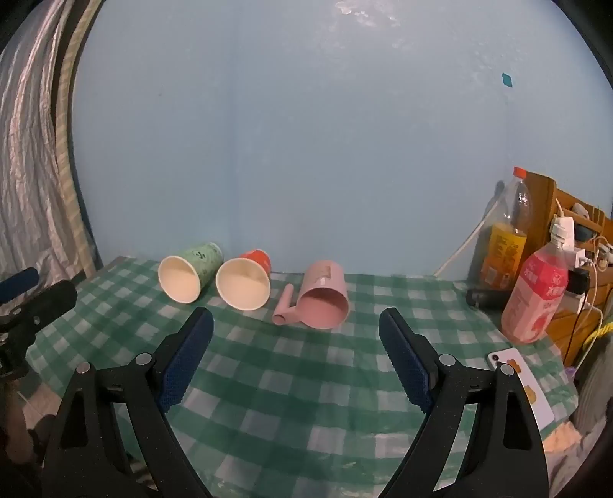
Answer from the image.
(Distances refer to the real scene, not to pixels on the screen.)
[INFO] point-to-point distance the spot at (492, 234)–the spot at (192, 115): 26 in
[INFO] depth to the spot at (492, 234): 14 in
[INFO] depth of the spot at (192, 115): 15 in
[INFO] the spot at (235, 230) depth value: 19 in
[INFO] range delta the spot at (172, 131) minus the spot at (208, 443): 9 in
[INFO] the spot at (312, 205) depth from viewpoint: 17 in
